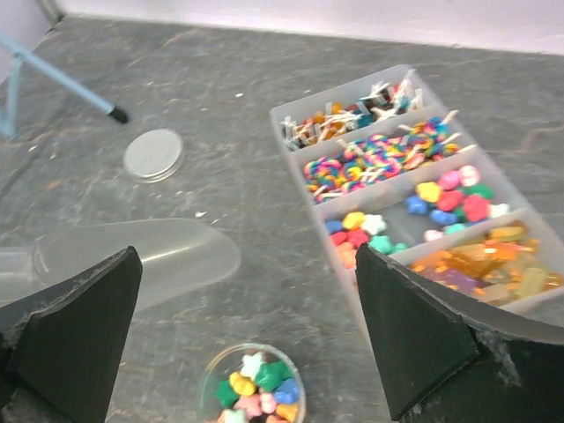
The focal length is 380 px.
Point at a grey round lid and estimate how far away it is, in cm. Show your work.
Pixel: (152, 158)
Opposite edges: (123, 163), (182, 148)
Size in the image = √((182 − 123)² + (163 − 148)²) = 61 px
Actual size ≈ 8.2 cm
Distance from the camera = focal length × actual size / size in the image = 380 × 8.2 / 61 = 51.1 cm
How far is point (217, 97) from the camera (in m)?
0.559
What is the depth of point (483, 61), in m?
0.500
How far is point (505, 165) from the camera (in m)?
0.413
